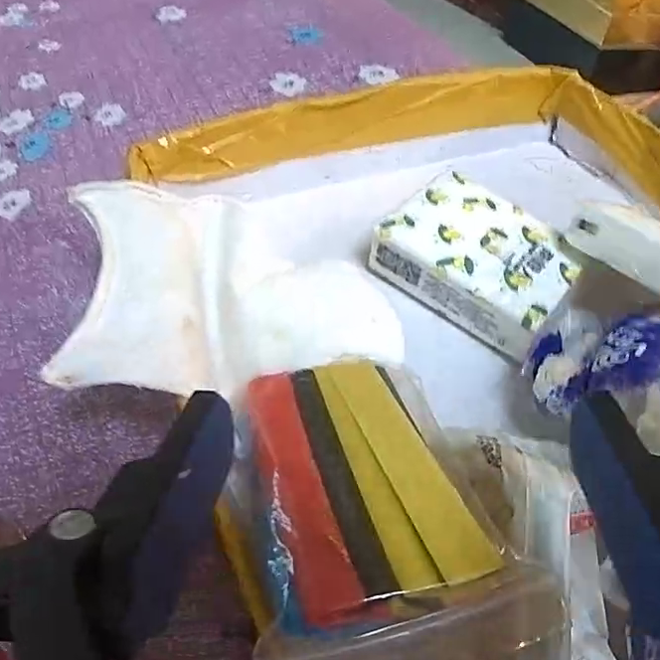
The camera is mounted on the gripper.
(1) As seen in the frame, should the cream sponge block located at x=638, y=247 be carried up or down to reach the crinkly blue-and-white bag located at x=632, y=356?
Solution: Down
(2) Which way must the cream sponge block located at x=638, y=247 move to reach the white cloth located at x=207, y=286, left or right?
Solution: Left
(3) The white foam box located at x=365, y=110 is the target. Does the white cloth located at x=207, y=286 need to go farther from the camera or closer to it to reach it? Answer with one word.
Solution: Farther
(4) Determine if the lemon-print tissue pack sits right or left of the white cloth located at x=207, y=286 in the picture.
Solution: Right
(5) To bring the white foam box located at x=365, y=110 to the lemon-print tissue pack, is the motion to the right or to the left in the image?
Solution: Right
(6) If the robot picked up the white cloth located at x=207, y=286, which horizontal direction would it need to carry it to reach the crinkly blue-and-white bag located at x=632, y=356?
Solution: Right
